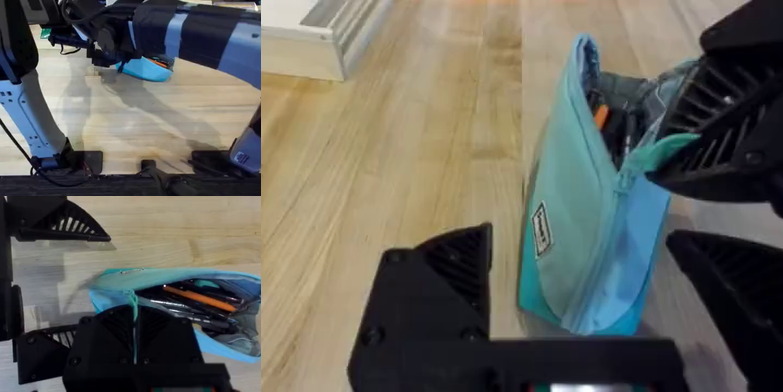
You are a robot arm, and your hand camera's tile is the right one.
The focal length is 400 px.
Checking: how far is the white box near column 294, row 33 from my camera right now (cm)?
35.7 centimeters from the camera.
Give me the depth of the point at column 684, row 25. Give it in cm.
It's roughly 54.4 centimeters from the lens.
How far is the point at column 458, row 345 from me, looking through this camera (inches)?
4.7 inches from the camera.
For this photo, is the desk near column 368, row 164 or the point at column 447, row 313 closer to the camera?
The point at column 447, row 313 is the nearer one.
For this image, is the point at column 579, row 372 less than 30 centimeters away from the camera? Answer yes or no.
yes
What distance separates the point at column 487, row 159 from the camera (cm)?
Close to 34.8 centimeters.
